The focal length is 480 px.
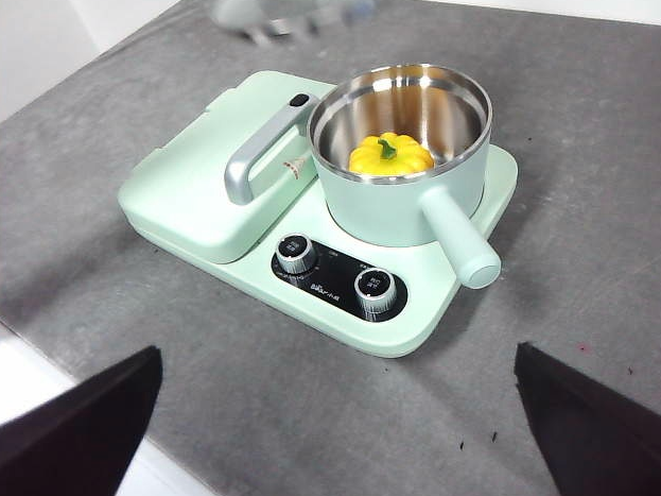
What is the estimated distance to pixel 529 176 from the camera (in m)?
0.528

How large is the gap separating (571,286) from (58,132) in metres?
0.754

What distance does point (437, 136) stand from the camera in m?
0.429

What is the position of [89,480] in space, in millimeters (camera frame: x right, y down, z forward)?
(-47, 46, 95)

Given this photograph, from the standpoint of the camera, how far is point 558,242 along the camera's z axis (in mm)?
468

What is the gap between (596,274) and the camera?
44.0 centimetres

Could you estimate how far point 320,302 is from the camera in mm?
406

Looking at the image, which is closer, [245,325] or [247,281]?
[247,281]

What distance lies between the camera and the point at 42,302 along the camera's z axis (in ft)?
1.770

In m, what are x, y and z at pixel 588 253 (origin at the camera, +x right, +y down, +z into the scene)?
(0.246, 0.005, 0.455)

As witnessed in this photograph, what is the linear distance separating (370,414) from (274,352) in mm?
108

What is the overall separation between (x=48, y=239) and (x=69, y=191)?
85mm

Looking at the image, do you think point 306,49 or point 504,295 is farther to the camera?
point 306,49

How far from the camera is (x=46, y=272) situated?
56.8 cm

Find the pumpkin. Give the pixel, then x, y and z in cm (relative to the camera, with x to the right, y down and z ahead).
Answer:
[392, 155], at (5.1, -7.7, 39.7)

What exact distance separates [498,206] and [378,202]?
127 mm

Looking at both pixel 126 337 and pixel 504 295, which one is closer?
pixel 504 295

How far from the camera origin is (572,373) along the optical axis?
10.2cm

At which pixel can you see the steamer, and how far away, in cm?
(384, 211), 39.7 cm
